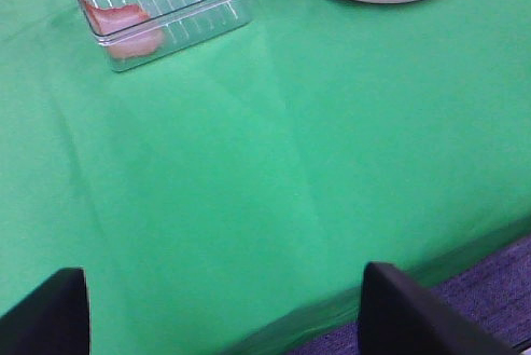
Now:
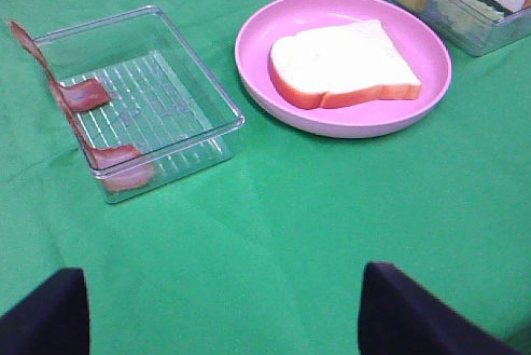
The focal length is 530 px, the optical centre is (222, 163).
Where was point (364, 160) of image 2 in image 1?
[394, 29]
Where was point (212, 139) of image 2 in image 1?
[228, 2]
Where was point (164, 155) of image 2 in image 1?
[174, 20]
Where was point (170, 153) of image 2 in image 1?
[181, 18]
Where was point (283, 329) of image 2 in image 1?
[294, 208]
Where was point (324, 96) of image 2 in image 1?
out of view
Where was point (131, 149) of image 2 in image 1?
[138, 10]
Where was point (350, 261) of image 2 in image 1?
[368, 142]
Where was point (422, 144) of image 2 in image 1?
[461, 11]
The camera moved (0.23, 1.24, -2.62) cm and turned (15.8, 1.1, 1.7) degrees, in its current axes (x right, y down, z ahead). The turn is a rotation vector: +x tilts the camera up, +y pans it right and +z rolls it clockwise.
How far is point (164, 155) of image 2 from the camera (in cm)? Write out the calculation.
Same point in image 1: (174, 20)
Lens distortion: small
Without the rotation = (174, 20) rotated by (-15.8, -1.1, -1.7) degrees = (164, 171)
Shift in y = 171 − 155 = 16 px
Pixels from centre = 171 − 163 = 8 px
Depth = (focal length × move down − pixels from centre × move ahead) / shift = (530 × 1.24 − 8 × (-2.62)) / 16 = (657.2 − (-20.96)) / 16 = 678.16 / 16 = 42.4 cm
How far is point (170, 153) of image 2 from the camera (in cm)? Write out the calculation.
Same point in image 1: (181, 18)
Lens distortion: small
Without the rotation = (181, 18) rotated by (-15.8, -1.1, -1.7) degrees = (170, 169)
Shift in y = 169 − 153 = 16 px
Pixels from centre = 169 − 163 = 6 px
Depth = (focal length × move down − pixels from centre × move ahead) / shift = (530 × 1.24 − 6 × (-2.62)) / 16 = (657.2 − (-15.72)) / 16 = 672.92 / 16 = 42.1 cm
